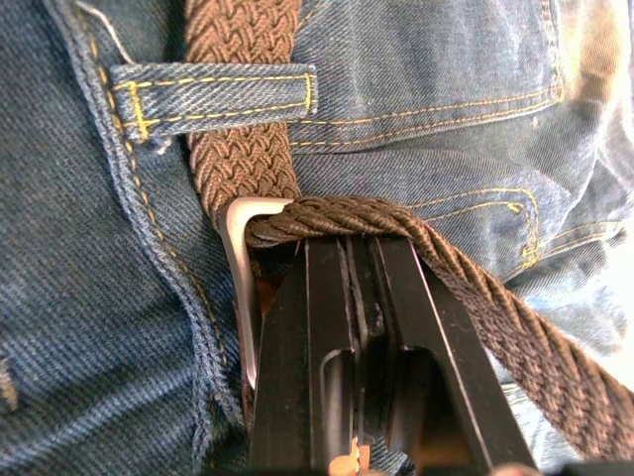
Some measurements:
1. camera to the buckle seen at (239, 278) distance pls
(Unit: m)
approx. 0.083 meters
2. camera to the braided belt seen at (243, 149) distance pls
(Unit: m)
approx. 0.095 meters
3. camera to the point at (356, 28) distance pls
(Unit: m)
approx. 0.119 meters
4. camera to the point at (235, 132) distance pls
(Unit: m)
approx. 0.094 meters
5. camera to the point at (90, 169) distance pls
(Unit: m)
approx. 0.078 meters
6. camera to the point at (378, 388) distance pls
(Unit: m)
approx. 0.065 meters
